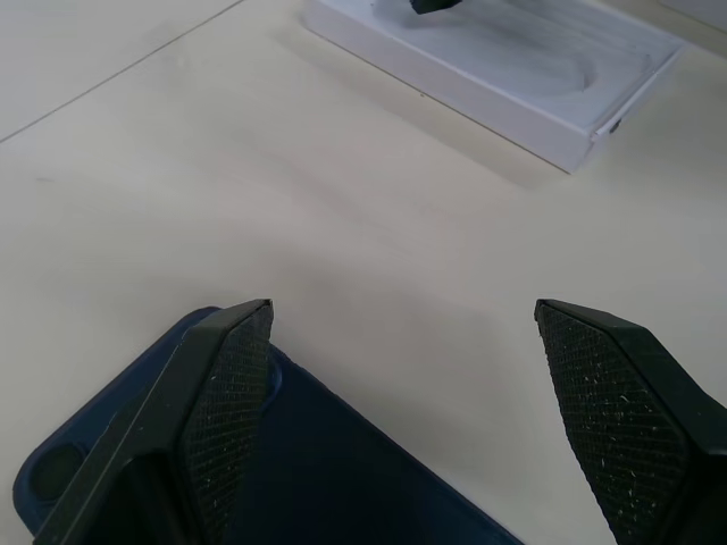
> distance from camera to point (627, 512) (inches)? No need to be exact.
About 3 in.
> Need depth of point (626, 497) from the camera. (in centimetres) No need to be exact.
It's about 7 cm away.
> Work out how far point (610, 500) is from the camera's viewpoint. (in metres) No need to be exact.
Maybe 0.07 m.
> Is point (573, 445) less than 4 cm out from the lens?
Nope
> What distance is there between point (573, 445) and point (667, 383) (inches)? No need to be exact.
Around 1 in.
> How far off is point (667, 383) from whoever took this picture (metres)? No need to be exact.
Approximately 0.06 m.
